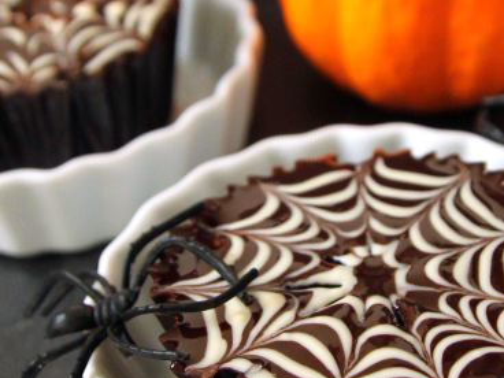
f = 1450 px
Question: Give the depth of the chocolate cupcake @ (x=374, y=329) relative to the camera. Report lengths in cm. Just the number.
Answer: 26.8

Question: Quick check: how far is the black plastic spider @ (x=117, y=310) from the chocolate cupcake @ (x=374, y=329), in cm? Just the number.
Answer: 4.9

